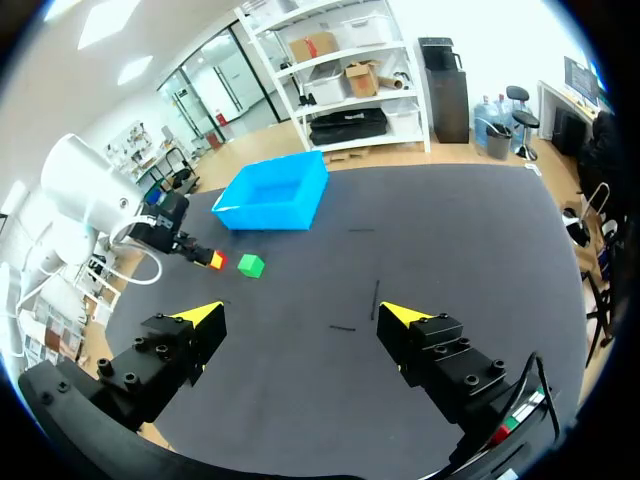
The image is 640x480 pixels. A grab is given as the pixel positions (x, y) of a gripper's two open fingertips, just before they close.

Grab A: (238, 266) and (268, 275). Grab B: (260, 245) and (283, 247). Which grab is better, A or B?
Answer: A

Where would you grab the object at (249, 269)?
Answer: [[246, 285], [258, 253]]

